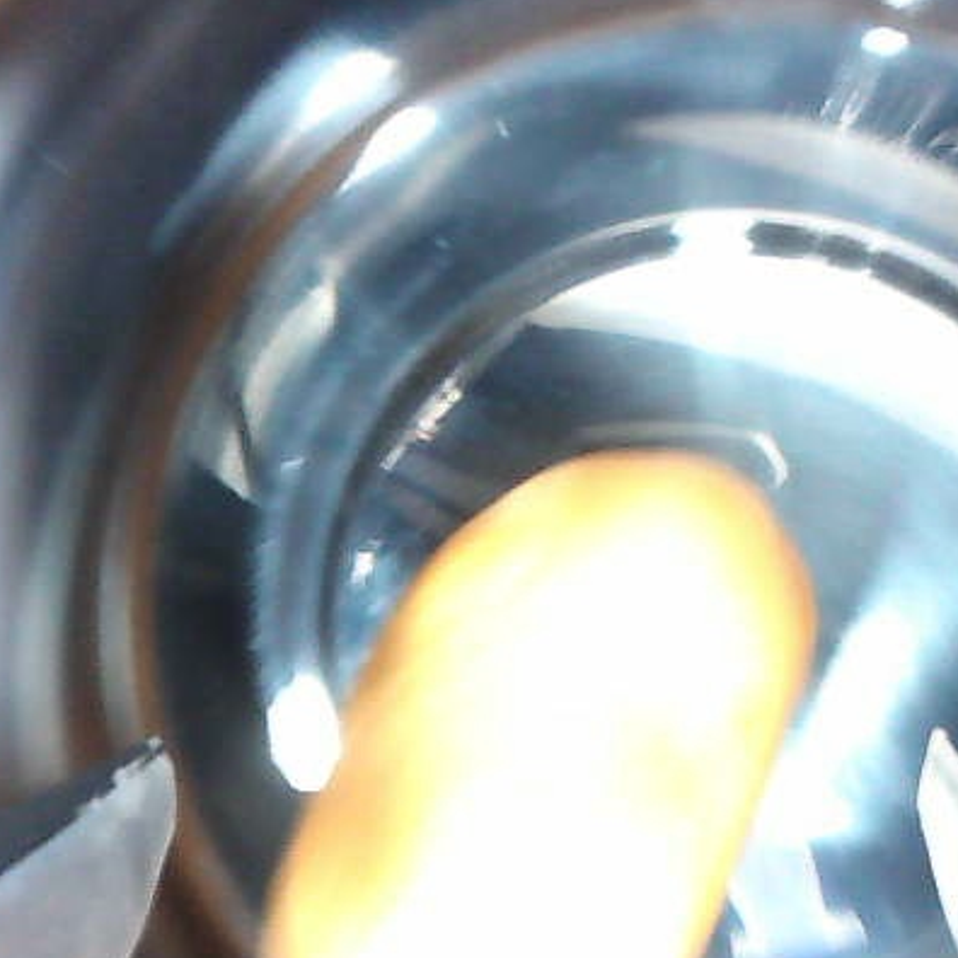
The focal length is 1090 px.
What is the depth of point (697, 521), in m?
0.119
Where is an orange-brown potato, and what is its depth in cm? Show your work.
Location: (552, 760)
Edges: (345, 712), (732, 872)
Apparent size = √((732 − 345)² + (872 − 712)²) = 419 px
True size ≈ 4.9 cm
Depth = focal length × true size ÷ apparent size = 1090 × 4.9 ÷ 419 = 12.7 cm
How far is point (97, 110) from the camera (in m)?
0.140
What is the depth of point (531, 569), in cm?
12.1
